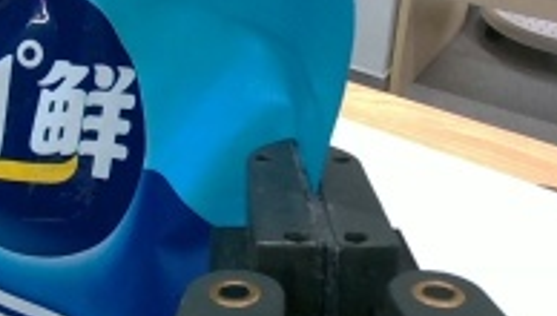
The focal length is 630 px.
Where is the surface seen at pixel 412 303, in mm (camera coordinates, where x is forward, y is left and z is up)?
(69, -14, -16)

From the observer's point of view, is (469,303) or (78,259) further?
(78,259)

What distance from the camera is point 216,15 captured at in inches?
4.38

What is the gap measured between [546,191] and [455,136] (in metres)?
0.103

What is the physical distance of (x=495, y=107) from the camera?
171.7cm

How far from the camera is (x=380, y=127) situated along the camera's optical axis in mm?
561

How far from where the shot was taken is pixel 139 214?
0.491ft

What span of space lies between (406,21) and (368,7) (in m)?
0.101

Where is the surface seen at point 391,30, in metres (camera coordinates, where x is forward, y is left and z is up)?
(1.614, -0.288, 0.327)

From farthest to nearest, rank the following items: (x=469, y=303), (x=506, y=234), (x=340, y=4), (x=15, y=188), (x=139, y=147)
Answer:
(x=506, y=234)
(x=15, y=188)
(x=139, y=147)
(x=340, y=4)
(x=469, y=303)

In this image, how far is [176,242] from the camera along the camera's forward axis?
0.480 ft

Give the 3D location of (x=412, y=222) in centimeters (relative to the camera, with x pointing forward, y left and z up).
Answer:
(43.8, -9.2, -4.5)

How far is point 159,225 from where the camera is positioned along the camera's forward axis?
14.7cm

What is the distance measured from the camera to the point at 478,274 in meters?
0.401

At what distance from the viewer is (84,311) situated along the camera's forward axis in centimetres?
16.7

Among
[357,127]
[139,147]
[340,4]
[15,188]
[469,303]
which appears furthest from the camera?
[357,127]

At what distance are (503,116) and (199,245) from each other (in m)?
1.661

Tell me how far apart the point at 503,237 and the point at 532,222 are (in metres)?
0.029

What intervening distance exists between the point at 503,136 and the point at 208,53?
1.609 ft

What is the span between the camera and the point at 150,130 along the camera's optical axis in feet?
0.449

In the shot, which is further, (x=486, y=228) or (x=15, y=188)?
(x=486, y=228)

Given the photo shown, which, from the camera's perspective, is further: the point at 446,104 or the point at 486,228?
the point at 446,104

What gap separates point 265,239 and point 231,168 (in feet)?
0.165
